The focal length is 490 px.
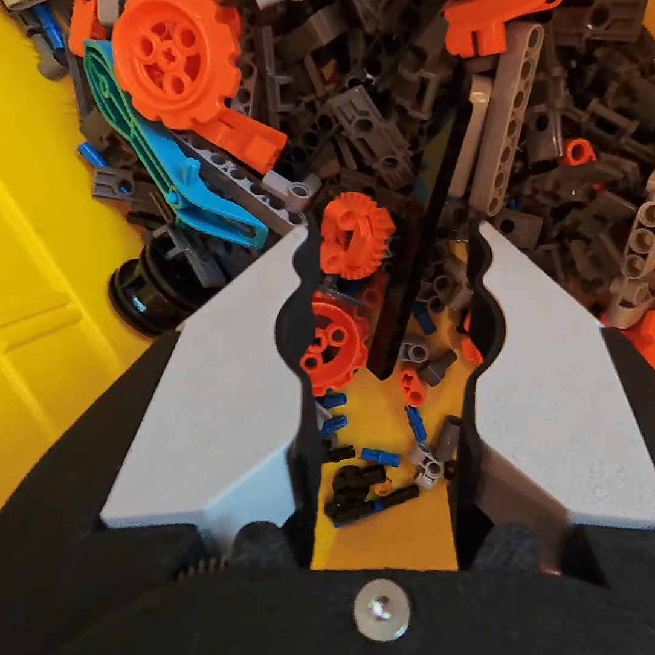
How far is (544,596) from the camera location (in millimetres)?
52

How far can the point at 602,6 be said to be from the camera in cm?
11.4

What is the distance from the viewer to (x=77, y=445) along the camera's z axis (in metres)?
0.081

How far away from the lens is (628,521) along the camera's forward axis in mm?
60

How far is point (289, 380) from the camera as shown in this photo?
86 mm

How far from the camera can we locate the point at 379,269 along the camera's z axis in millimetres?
174

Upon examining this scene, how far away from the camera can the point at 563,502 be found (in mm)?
63

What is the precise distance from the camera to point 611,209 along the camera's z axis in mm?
128

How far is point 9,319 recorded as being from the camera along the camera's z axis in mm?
147
